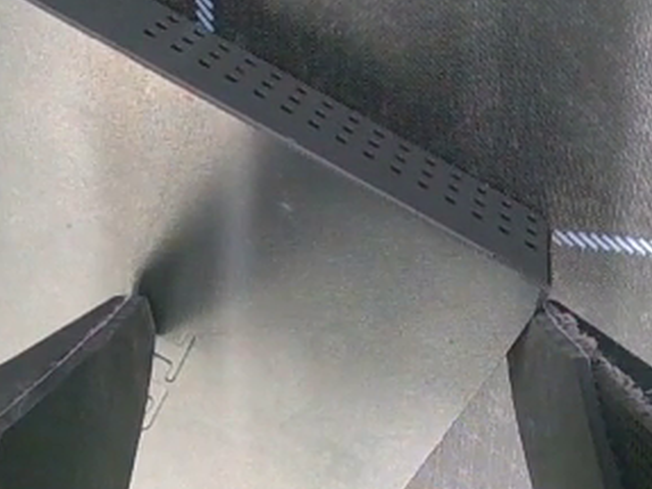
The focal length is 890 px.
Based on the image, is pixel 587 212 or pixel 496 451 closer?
pixel 587 212

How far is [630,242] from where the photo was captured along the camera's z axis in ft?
0.502

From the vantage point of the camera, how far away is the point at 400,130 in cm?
15.3

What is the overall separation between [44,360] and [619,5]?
98 mm

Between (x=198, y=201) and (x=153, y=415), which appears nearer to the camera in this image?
(x=198, y=201)

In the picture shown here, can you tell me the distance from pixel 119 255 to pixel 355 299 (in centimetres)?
4.0

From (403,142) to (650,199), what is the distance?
0.043 m

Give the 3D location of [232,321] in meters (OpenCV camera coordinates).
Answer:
(-0.015, 0.013, 0.148)

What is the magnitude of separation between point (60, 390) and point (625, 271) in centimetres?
9.9

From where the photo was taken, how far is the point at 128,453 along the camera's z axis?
136mm

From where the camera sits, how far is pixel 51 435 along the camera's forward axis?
0.101 metres

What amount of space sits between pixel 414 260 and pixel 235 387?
0.133 feet

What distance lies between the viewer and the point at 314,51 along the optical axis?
0.150 m

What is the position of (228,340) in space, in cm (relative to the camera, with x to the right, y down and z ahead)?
(-1.6, 1.6, 15.0)

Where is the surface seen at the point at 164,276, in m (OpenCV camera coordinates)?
(-0.026, 0.005, 0.147)

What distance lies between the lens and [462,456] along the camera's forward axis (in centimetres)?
18.2

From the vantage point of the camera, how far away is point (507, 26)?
0.463 ft

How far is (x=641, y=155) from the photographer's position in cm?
14.6

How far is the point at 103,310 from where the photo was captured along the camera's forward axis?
13.5cm

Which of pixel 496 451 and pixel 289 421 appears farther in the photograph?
pixel 496 451

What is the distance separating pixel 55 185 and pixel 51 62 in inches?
0.81
